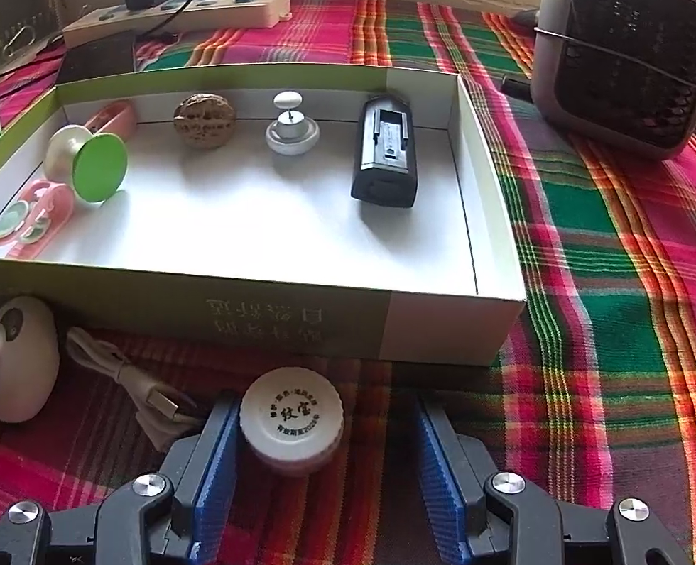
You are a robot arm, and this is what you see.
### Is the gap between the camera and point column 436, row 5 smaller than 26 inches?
yes

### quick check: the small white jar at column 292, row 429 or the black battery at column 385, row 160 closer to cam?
small white jar

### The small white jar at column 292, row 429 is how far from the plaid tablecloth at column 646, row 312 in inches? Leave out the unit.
5.9

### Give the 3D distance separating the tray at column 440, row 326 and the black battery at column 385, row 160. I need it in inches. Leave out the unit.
3.2

